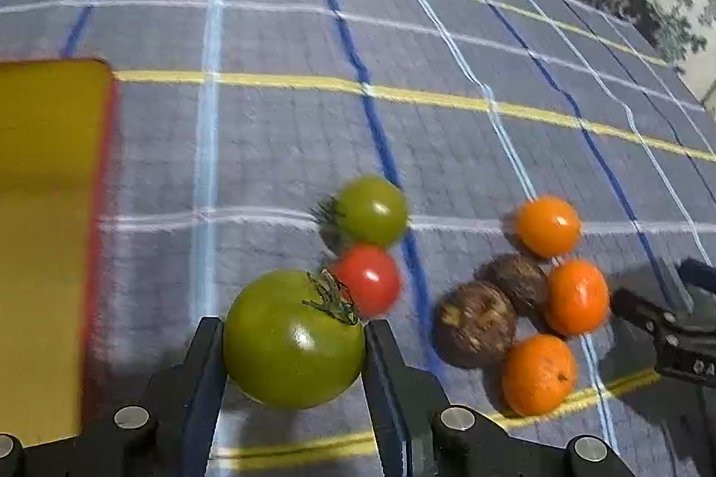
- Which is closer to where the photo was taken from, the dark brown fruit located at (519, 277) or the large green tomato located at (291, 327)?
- The large green tomato is closest.
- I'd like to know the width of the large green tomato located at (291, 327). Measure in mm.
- About 34 mm, judging by the image.
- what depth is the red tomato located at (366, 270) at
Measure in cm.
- Approximately 18.5 cm.
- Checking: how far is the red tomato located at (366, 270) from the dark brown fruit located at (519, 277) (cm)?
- The distance is about 8.3 cm.
